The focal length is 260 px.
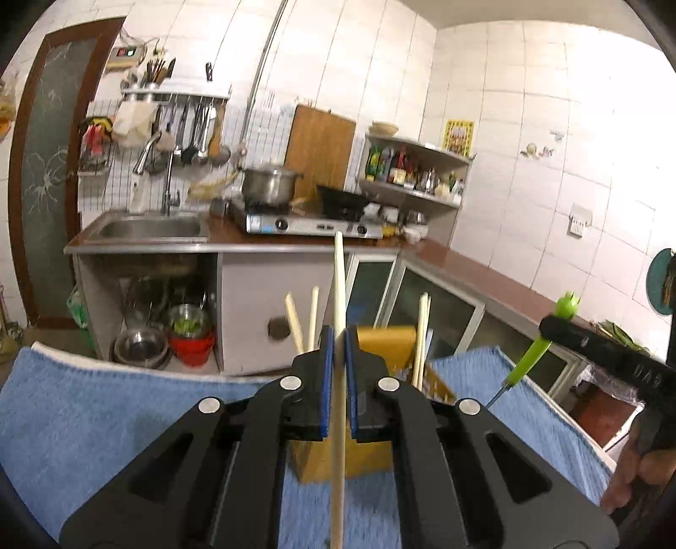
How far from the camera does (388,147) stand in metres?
1.602

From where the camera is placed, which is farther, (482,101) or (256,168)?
(482,101)

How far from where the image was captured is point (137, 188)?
0.958 meters

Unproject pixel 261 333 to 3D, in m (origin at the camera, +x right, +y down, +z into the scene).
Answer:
(-0.365, 0.304, 1.183)

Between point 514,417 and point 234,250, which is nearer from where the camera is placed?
point 514,417

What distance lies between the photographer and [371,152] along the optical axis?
5.444 feet

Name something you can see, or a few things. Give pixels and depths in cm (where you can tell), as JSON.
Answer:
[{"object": "yellow wooden utensil holder", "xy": [387, 342], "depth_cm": 26.1}, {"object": "pale wooden chopstick", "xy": [339, 287], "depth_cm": 13.7}, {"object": "blue towel", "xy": [85, 422]}, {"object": "pot", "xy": [265, 186], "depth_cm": 104.5}, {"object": "sink", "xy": [148, 228], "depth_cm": 84.3}, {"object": "green fork", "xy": [532, 359], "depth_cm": 13.9}]

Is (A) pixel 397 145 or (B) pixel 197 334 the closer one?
(B) pixel 197 334

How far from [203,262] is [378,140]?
1.342 metres

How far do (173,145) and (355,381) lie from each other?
49.18 inches

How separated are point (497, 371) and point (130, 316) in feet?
5.206

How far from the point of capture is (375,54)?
1370 mm

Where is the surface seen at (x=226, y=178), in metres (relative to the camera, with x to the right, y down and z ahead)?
(-0.595, -0.485, 1.242)

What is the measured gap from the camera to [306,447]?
0.195m

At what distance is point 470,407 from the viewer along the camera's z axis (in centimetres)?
6.3

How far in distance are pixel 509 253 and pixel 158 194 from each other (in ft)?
6.605

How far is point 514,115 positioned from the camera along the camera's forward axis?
1.178 metres

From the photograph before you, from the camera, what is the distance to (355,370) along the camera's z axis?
0.085m
